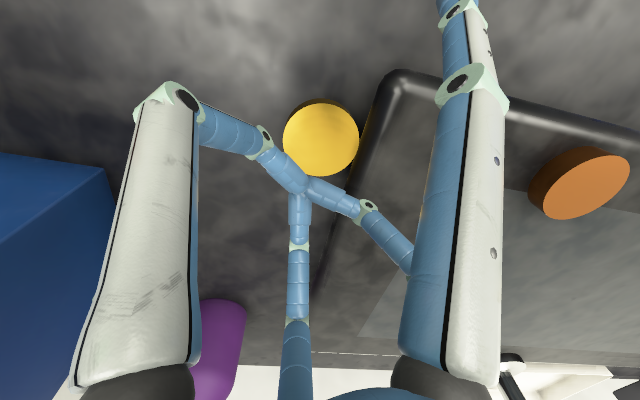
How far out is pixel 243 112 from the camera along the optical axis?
22.3 centimetres

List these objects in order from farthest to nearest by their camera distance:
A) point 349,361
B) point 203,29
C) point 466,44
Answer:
point 349,361 > point 203,29 > point 466,44

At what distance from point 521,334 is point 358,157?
469 millimetres

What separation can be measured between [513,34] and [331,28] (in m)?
0.148

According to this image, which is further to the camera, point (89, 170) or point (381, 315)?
point (381, 315)

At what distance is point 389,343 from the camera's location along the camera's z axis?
1.397ft

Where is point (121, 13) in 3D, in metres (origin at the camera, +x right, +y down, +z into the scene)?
(-0.144, -0.136, 0.178)

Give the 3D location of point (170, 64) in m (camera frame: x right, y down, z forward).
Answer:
(-0.121, -0.110, 0.198)

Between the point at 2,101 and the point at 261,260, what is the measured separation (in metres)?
0.283

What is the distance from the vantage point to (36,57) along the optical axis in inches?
7.52

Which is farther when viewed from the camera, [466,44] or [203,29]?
[203,29]

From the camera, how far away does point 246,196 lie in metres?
0.276

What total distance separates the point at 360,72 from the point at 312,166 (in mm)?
92

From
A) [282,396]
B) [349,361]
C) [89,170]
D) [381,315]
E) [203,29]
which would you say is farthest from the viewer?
[349,361]

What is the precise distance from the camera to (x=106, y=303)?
0.037 metres

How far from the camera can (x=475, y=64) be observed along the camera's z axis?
0.065 meters

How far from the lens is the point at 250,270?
349mm

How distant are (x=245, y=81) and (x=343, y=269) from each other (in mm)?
230

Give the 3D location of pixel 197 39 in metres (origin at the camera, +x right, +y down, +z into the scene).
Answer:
(-0.095, -0.124, 0.190)

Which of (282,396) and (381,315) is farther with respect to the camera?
(381,315)

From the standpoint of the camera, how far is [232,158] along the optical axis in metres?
0.248

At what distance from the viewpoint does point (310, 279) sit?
1.207 ft
